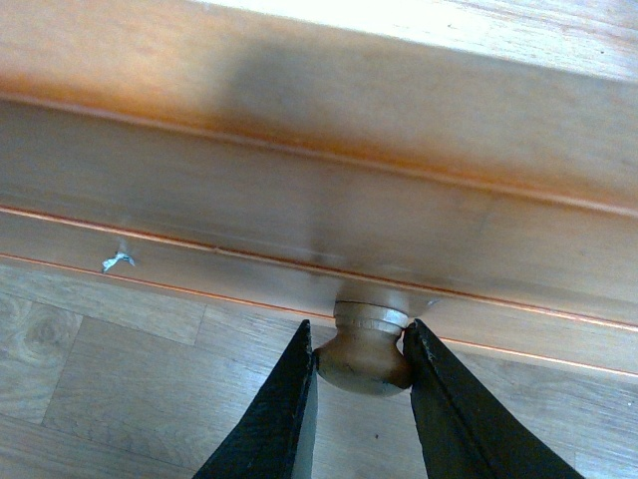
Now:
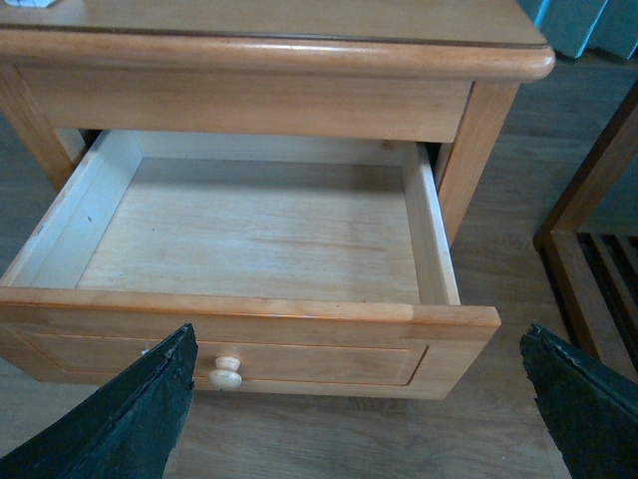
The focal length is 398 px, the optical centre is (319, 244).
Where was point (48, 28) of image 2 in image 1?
out of view
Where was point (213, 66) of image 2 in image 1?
out of view
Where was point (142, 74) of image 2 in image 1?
out of view
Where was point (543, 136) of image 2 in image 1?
out of view
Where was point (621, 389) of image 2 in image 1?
on the gripper
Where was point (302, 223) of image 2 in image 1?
out of view
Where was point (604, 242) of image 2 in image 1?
out of view
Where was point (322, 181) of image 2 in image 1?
out of view
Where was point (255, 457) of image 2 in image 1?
hidden
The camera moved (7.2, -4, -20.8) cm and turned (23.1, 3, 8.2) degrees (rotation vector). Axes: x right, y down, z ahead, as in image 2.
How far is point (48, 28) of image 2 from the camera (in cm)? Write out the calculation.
In image 1: out of view, so can't triangulate
Depth by eye ~ 29.3 cm
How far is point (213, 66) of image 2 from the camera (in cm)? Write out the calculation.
In image 1: out of view, so can't triangulate
Depth by eye ~ 30.0 cm
